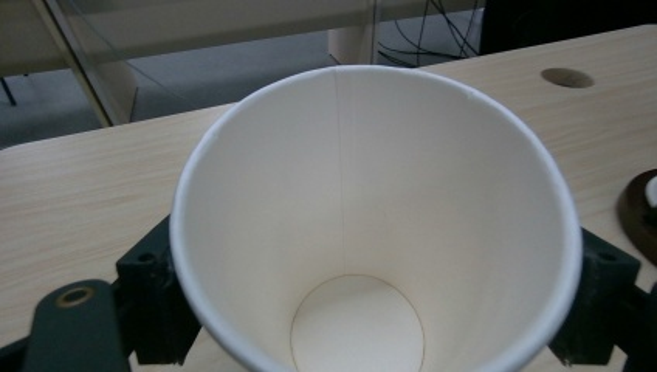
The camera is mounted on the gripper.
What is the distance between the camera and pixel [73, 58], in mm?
1222mm

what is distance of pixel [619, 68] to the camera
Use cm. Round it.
36cm

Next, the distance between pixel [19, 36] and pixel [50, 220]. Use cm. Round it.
140cm

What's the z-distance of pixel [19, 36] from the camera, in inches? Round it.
46in

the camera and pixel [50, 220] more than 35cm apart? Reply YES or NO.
NO

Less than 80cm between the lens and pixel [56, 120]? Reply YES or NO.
NO

